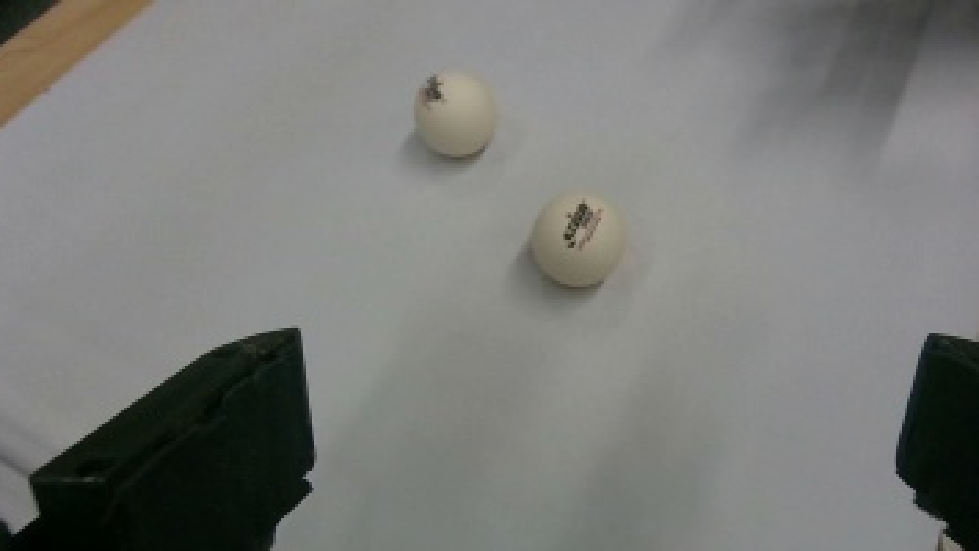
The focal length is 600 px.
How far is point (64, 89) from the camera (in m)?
0.344
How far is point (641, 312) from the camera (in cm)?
26.4
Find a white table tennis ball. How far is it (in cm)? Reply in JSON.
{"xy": [453, 97], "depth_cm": 27.8}
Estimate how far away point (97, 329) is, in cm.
26.9
